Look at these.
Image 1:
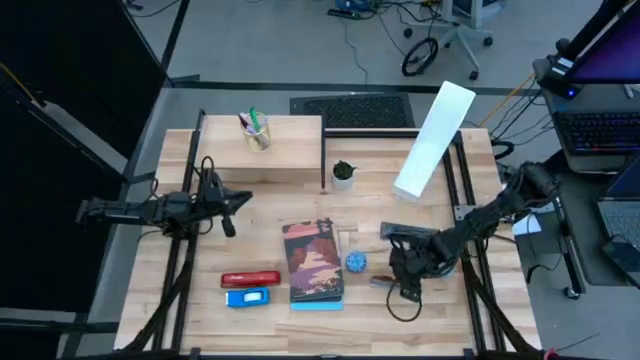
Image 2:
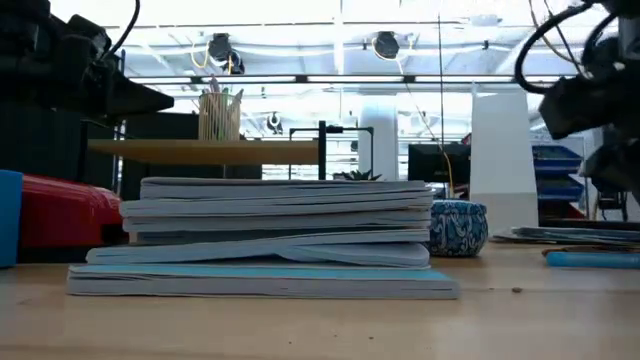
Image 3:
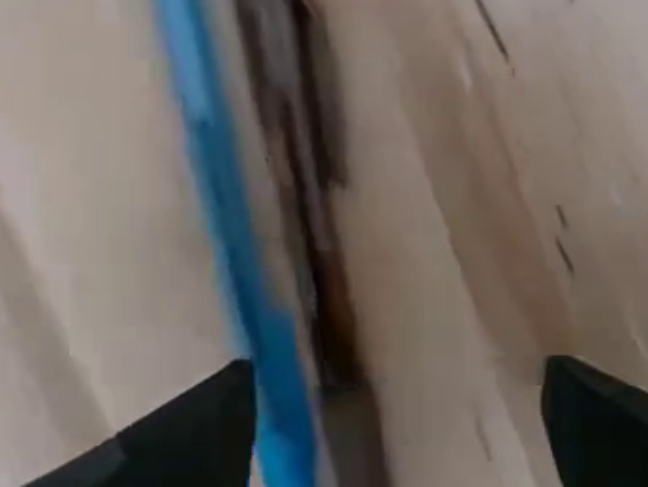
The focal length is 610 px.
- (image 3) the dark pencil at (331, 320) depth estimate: 120 mm
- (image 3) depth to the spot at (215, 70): 116 mm
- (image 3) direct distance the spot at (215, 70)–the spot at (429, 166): 44 mm
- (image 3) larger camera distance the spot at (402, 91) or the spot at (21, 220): the spot at (21, 220)
